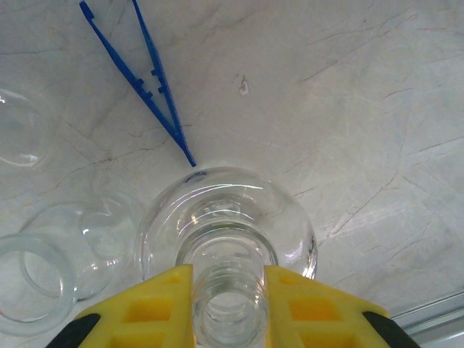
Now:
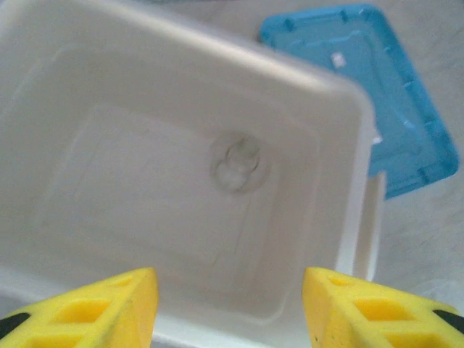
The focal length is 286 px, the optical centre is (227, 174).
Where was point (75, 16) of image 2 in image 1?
out of view
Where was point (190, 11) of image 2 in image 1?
out of view
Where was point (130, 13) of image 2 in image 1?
out of view
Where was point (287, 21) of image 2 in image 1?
out of view
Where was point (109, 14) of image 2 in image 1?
out of view
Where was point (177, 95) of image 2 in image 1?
out of view
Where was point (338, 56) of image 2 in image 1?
out of view
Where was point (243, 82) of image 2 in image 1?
out of view
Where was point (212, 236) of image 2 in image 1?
out of view
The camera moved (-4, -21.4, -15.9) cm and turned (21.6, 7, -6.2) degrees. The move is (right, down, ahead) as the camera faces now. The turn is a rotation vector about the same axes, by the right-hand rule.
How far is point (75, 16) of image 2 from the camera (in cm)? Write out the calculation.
In image 1: out of view, so can't triangulate
Estimated depth ≈ 25.2 cm
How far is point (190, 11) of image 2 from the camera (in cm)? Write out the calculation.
In image 1: out of view, so can't triangulate
Estimated depth ≈ 45.7 cm
